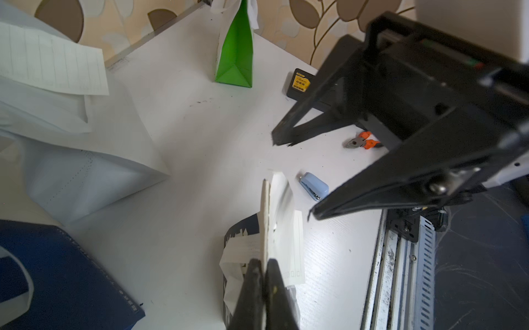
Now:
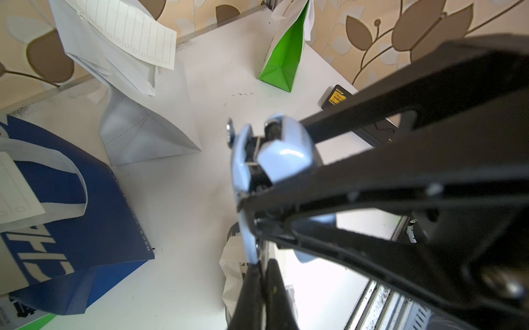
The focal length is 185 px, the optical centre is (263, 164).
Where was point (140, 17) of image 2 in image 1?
[47, 41]
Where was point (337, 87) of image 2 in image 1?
[297, 70]
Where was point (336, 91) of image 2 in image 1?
[297, 75]
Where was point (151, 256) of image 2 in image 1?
[140, 314]
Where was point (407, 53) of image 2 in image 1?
[355, 21]
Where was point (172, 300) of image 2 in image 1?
out of view
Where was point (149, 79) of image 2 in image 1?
[79, 113]
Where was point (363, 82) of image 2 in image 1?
[319, 59]
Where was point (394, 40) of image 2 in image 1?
[340, 11]
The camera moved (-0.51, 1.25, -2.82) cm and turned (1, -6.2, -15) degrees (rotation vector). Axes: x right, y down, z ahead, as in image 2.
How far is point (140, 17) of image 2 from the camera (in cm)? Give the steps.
In image 1: (47, 41)
Lens distortion: small, but non-square pixels can throw off triangulation
Depth by eye ~ 27.1 cm
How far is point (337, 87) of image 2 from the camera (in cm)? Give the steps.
In image 1: (297, 70)
Lens distortion: small, but non-square pixels can throw off triangulation
Depth by eye ~ 52.9 cm
